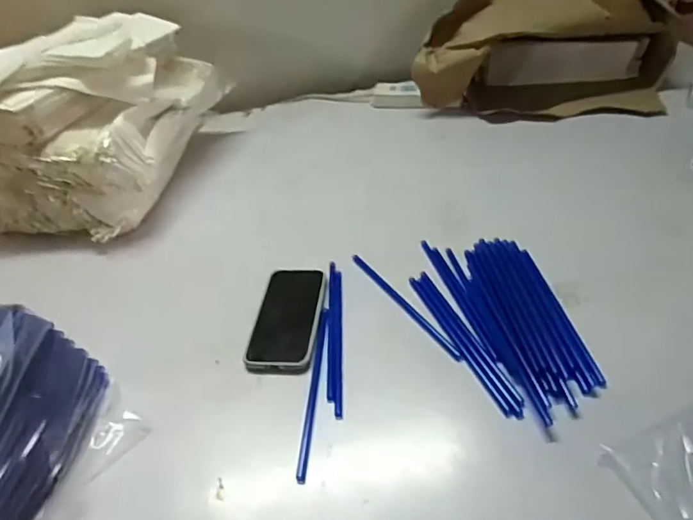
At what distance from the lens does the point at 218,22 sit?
1.567m

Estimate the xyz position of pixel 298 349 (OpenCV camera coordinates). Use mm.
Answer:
(-56, 104, 590)

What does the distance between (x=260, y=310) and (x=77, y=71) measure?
0.472 metres

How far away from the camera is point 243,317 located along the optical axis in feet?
2.083

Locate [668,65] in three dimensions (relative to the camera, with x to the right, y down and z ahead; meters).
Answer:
(0.638, -0.385, 1.015)

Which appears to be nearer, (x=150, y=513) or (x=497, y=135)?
(x=150, y=513)

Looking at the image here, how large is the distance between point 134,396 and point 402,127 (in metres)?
0.697

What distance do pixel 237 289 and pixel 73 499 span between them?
289mm

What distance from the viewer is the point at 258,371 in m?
0.581

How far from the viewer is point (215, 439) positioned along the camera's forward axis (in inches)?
20.66

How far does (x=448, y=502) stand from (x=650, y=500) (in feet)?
0.556

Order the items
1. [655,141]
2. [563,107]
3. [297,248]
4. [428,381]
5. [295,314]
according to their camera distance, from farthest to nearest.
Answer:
[563,107]
[655,141]
[297,248]
[295,314]
[428,381]

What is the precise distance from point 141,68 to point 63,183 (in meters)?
0.214

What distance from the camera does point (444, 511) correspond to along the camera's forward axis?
44.7 cm

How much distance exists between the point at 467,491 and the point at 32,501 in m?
0.398

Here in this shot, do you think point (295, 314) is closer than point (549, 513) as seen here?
No

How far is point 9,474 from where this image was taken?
446 millimetres

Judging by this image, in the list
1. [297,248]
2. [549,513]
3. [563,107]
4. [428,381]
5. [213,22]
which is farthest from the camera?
[213,22]

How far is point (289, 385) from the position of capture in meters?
0.561

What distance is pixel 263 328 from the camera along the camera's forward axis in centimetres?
61.8

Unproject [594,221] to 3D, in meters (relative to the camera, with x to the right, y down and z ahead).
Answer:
(0.344, -0.053, 0.711)

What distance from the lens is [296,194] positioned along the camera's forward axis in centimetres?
84.0

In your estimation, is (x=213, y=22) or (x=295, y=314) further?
(x=213, y=22)
